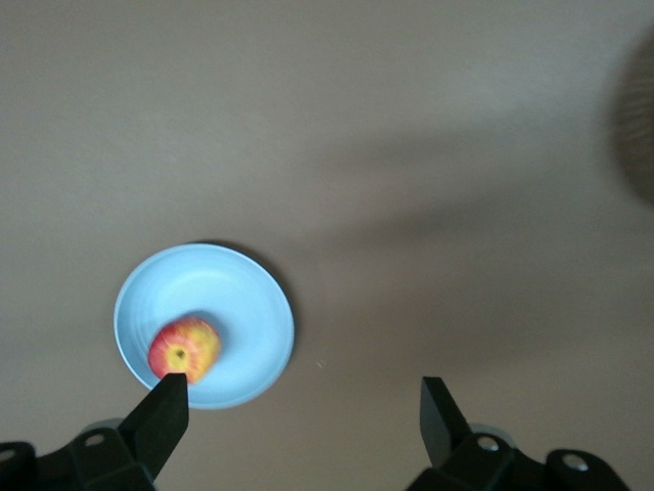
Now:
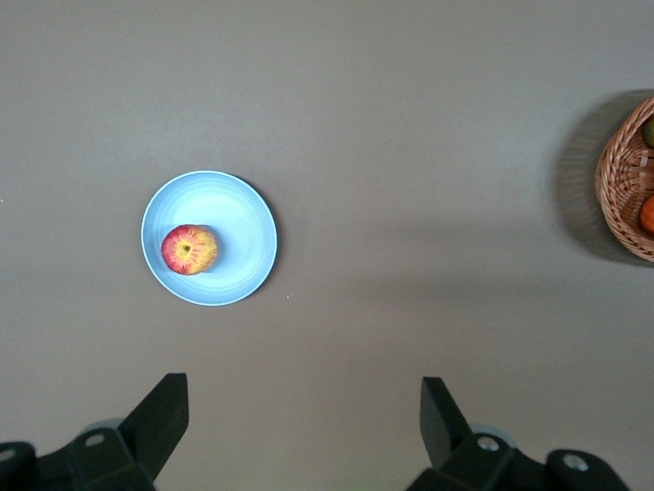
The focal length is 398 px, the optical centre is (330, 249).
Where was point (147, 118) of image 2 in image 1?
[80, 197]
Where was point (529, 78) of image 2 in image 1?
[561, 16]
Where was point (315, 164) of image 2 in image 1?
[312, 199]
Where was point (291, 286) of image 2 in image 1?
[322, 353]
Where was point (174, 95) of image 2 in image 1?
[105, 159]
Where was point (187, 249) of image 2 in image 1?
[181, 355]
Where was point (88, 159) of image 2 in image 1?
[20, 268]
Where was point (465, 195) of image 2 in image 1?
[509, 188]
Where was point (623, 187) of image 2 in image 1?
out of view
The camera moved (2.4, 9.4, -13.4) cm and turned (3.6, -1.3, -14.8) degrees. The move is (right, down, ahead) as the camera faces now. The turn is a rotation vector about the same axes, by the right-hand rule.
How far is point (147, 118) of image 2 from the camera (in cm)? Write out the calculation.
Match in image 1: (80, 197)
Lens distortion: small
With the camera's turn undone = (80, 197) rotated by (-3.6, 1.3, 14.8) degrees = (113, 163)
Shift in y = 163 - 118 = 45 px
Pixels from centre = 163 - 249 = -86 px
Depth = (focal length * move down - pixels from centre * move ahead) / shift = (398 * 9.4 - (-86) * (-13.4)) / 45 = (3741.2 - 1152.4) / 45 = 2588.8 / 45 = 57.5 cm
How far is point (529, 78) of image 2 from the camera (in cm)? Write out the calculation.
Match in image 1: (561, 16)
Lens distortion: small
With the camera's turn undone = (561, 16) rotated by (-3.6, 1.3, 14.8) degrees = (614, 111)
Shift in x = 614 - 529 = 85 px
Pixels from centre = 614 - 330 = 284 px
Depth = (focal length * move right - pixels from centre * move ahead) / shift = (398 * 2.4 - 284 * (-13.4)) / 85 = (955.2 - (-3805.6)) / 85 = 4760.8 / 85 = 56.0 cm
